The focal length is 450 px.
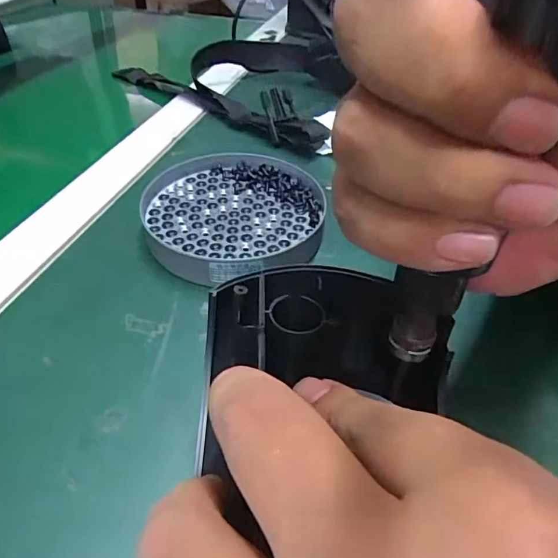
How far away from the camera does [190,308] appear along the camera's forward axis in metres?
0.246

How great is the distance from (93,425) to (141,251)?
117 millimetres

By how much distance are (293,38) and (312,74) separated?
158 millimetres

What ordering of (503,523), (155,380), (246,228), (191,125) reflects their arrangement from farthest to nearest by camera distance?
(191,125) > (246,228) > (155,380) > (503,523)

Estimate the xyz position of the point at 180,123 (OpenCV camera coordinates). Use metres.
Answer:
(-0.088, -0.136, 0.410)

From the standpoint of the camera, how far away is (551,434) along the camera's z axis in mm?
200

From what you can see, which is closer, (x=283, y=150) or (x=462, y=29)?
(x=462, y=29)

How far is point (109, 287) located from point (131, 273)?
0.015 meters

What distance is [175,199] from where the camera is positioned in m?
0.301

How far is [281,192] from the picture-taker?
1.013 feet

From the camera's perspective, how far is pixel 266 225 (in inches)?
11.30

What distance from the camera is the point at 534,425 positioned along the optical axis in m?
0.202

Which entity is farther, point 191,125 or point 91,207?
point 191,125

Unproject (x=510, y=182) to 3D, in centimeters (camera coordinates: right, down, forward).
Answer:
(4.9, -2.0, 10.1)

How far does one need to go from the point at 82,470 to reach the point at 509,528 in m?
0.170

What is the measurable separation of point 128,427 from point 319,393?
100 mm

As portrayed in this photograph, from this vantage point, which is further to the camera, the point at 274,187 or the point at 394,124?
the point at 274,187

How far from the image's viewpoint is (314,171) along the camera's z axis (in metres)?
0.360

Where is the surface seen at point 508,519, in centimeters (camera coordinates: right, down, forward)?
(3.2, 3.4, 6.2)

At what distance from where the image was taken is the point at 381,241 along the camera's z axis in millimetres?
116

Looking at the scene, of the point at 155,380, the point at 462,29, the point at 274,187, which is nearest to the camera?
the point at 462,29

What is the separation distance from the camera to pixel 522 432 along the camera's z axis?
202 mm

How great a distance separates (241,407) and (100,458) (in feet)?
0.398
